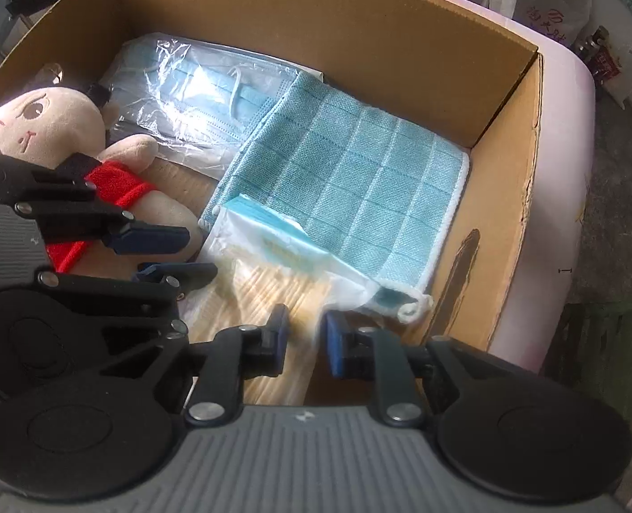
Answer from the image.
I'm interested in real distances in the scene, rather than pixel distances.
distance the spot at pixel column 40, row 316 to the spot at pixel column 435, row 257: 21.7 centimeters
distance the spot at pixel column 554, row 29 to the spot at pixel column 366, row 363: 131.7 centimeters
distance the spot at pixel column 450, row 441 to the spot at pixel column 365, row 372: 4.2 centimeters
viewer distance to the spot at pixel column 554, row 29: 72.0 centimeters
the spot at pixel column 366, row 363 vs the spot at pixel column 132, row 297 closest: The spot at pixel column 366, row 363
